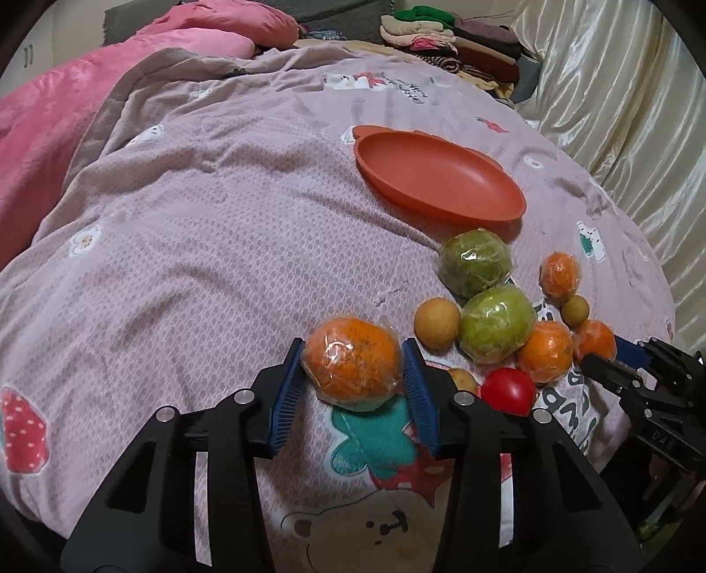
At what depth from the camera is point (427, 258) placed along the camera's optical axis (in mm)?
175

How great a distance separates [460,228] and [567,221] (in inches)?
7.00

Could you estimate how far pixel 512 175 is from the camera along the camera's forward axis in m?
0.265

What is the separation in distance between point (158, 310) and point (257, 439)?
9.5 cm

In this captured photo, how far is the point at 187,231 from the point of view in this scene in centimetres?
14.5

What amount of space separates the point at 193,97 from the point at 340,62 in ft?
1.483

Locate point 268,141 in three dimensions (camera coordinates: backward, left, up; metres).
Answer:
(-0.198, 0.070, 0.118)

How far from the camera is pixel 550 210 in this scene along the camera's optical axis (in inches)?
9.13

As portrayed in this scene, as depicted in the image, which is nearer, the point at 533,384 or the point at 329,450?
the point at 329,450

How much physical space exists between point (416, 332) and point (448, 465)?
71 mm

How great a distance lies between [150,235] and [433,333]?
183 millimetres

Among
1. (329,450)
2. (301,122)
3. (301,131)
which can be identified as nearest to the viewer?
(329,450)

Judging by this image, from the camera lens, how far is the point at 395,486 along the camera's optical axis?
0.095 meters

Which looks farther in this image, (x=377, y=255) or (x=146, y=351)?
(x=377, y=255)

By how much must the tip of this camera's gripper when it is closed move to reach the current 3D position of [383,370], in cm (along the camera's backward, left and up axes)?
(3.0, -1.2, 0.1)

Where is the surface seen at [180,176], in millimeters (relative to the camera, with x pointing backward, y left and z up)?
(-183, 145, 89)

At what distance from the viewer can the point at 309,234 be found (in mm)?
160

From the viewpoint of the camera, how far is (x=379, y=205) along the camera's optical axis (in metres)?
0.187

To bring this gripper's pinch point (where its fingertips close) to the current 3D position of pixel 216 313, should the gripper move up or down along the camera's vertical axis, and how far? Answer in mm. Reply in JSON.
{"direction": "up", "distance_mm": 20}

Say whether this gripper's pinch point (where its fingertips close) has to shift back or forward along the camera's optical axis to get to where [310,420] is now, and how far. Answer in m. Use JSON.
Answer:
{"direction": "back", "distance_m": 0.026}

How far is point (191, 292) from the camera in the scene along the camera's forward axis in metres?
0.122

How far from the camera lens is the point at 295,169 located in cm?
20.2

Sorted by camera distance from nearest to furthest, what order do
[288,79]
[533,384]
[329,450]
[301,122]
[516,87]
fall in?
[329,450] < [533,384] < [301,122] < [288,79] < [516,87]

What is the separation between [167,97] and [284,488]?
410mm

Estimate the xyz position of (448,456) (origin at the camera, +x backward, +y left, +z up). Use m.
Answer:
(-0.061, -0.027, -0.048)

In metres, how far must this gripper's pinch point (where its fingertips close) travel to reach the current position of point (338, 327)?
0.030

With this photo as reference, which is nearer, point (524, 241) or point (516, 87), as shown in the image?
point (524, 241)
